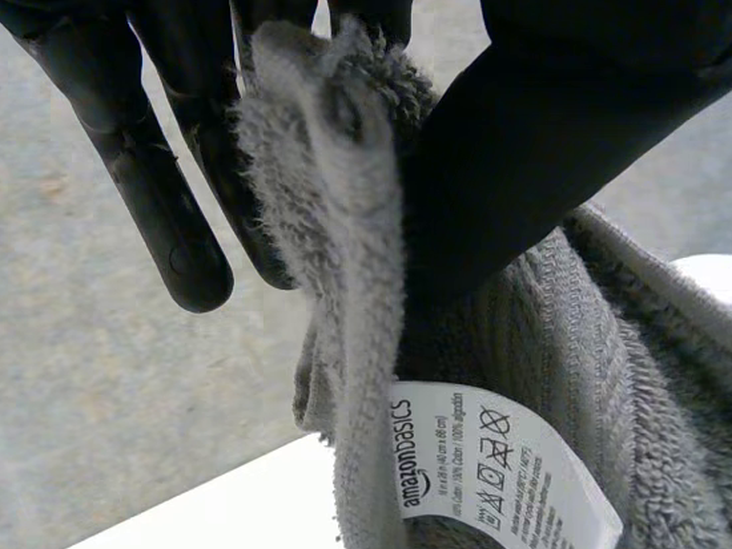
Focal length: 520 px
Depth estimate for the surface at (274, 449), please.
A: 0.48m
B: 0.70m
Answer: B
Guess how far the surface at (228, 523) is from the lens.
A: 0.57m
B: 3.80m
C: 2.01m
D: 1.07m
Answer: A
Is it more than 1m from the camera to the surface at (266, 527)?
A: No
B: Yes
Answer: A
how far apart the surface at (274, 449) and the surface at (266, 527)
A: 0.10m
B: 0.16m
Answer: B
